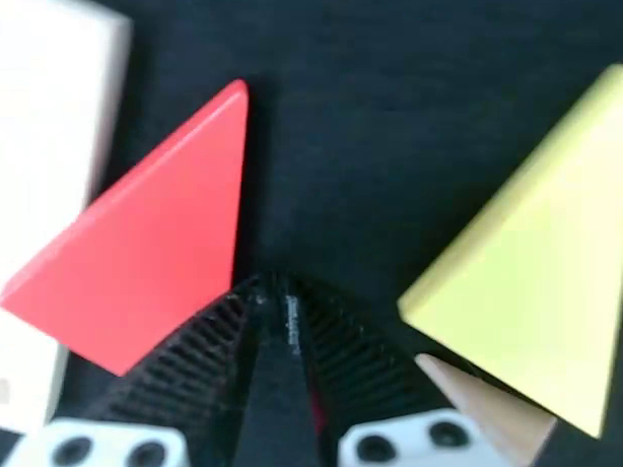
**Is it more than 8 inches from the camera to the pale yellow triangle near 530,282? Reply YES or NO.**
NO

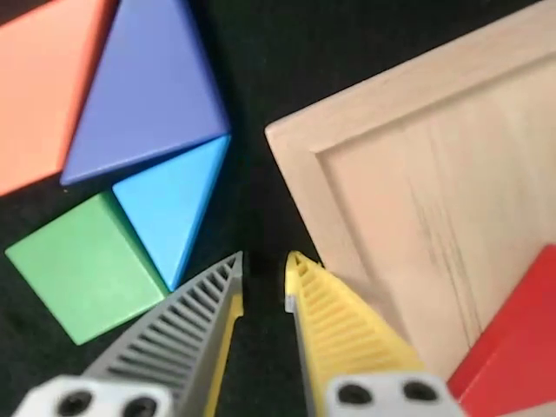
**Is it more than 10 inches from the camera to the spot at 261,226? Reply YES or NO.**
NO

